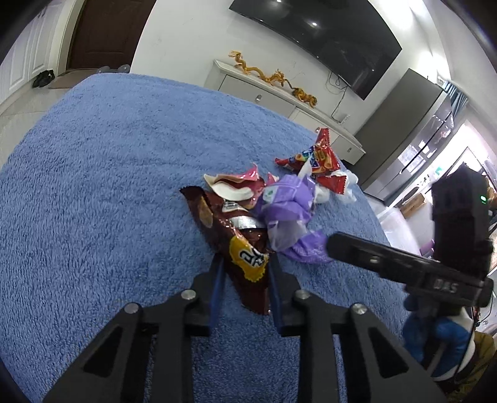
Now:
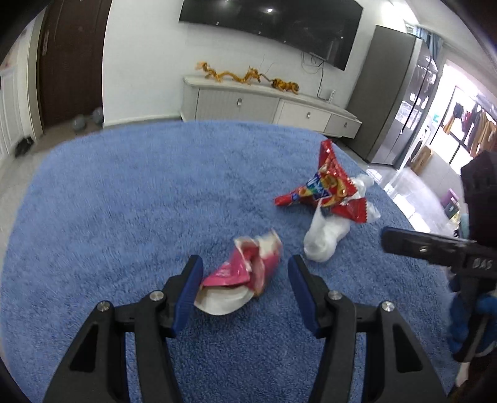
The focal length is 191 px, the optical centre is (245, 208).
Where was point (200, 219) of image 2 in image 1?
[217, 150]
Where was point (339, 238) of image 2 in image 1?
[319, 197]
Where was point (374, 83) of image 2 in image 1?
[388, 120]
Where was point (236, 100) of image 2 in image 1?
[256, 95]
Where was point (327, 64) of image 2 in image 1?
[350, 90]
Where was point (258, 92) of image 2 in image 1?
[278, 94]
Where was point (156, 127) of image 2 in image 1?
[192, 87]
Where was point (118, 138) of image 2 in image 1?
[159, 83]
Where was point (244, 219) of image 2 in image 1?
[249, 162]
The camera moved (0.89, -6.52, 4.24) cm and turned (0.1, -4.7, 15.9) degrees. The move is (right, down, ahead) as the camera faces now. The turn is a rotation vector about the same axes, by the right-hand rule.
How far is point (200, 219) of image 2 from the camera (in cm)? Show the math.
Same point in image 1: (217, 150)
Lens distortion: small
Without the rotation = (217, 150) rotated by (-0.1, 4.7, -15.9) degrees = (218, 159)
Disparity in y = 159 - 219 = -60 px
Pixels from centre = 159 - 208 = -49 px
Depth = (focal length * move down - pixels from centre * move ahead) / disparity = (191 * (-6.52) - (-49) * 4.24) / (-60) = (-1245.32 - (-207.76)) / (-60) = -1037.56 / (-60) = 17.3 cm
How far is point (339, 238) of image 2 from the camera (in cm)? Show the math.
Same point in image 1: (319, 197)
Lens distortion: too large to triangulate
Estimated depth ≈ 16.5 cm
